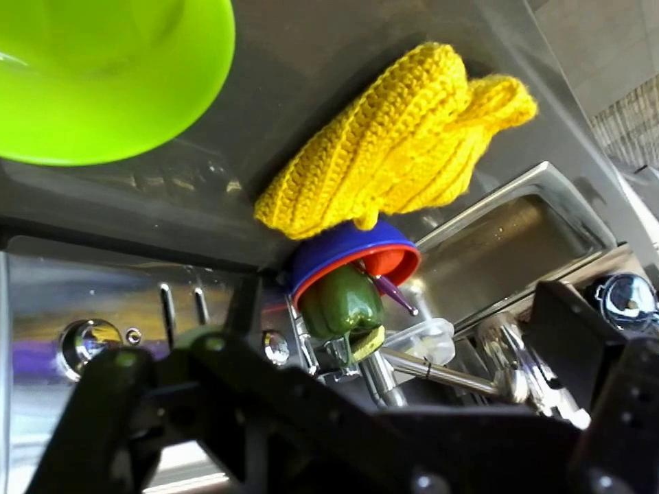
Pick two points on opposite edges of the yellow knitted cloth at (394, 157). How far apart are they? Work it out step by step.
Physical size ≈ 17.6 cm
Endpoints: (307, 237), (483, 78)
Size in the image = √((483 - 307)² + (237 - 78)²) = 237 px
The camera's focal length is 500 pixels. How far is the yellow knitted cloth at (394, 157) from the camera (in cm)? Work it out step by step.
Depth = focal length × physical size / size in the image = 500 × 17.6 / 237 = 37.1 cm
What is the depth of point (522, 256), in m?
1.056
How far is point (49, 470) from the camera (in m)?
0.081
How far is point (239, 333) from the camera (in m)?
0.126
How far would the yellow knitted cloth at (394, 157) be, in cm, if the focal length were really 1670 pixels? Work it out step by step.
Depth = focal length × physical size / size in the image = 1670 × 17.6 / 237 = 124.0 cm
